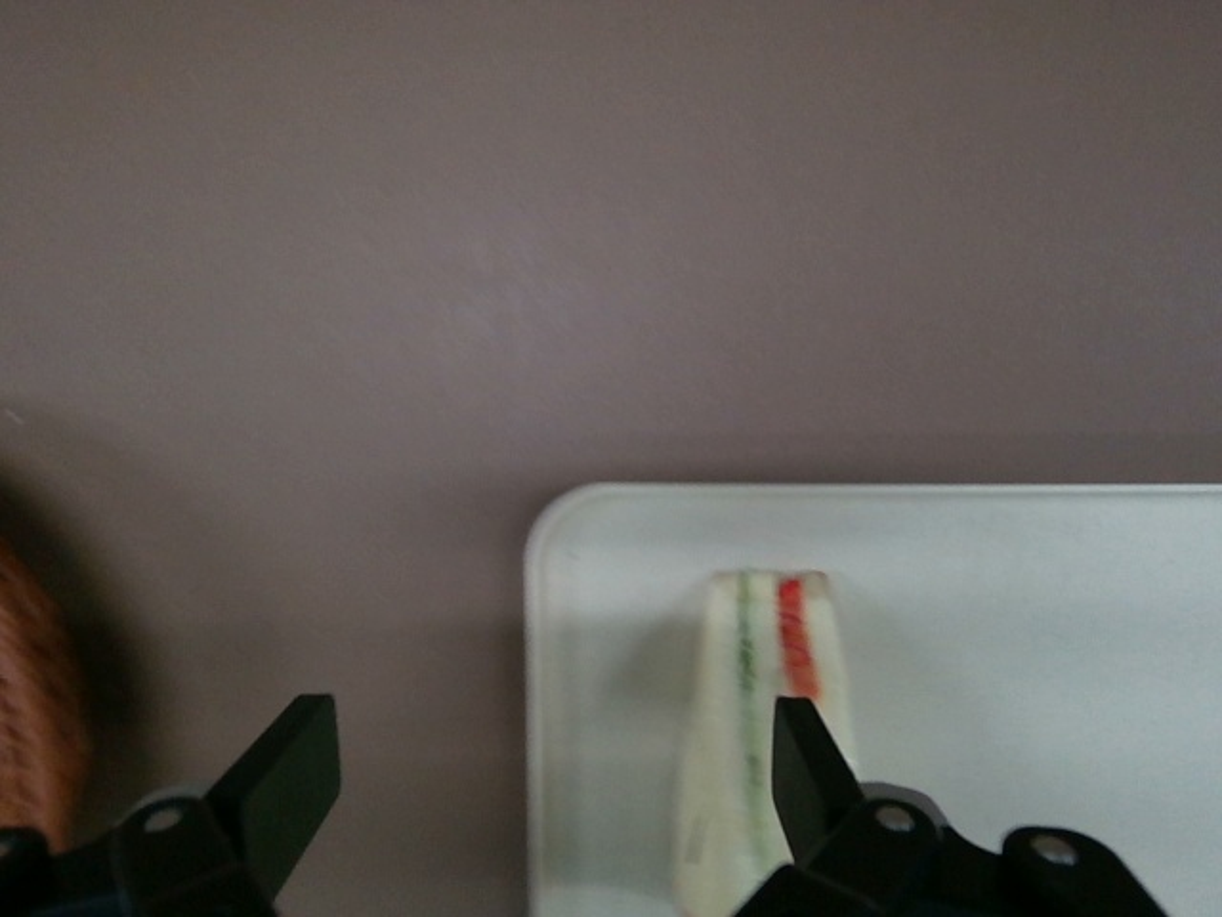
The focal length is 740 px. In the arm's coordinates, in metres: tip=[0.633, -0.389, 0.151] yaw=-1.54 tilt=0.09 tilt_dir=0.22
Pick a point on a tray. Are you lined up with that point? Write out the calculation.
Tray: pixel (1033, 629)
Where the gripper would land: (592, 565)
Gap right in the image ≈ 0.189 m
Gap up in the image ≈ -0.030 m
Image right, in the arm's axes = (cos(yaw), sin(yaw)) = (cos(-1.54), sin(-1.54)) = (0.031, -1.000)
Image up, in the arm's axes = (-sin(yaw), cos(yaw)) = (1.000, 0.031)
Move = gap right × image right + gap up × image up = 0.189 × (0.031, -1.000) + (-0.030) × (1.000, 0.031) = (-0.024, -0.190) m
Goal = tip + move = (0.633, -0.389) + (-0.024, -0.190) = (0.609, -0.579) m
Distance to move = √((-0.024)² + (-0.190)²) = 0.192 m
Lined up (within 0.02 m)? 0.192 ≥ 0.02, so no
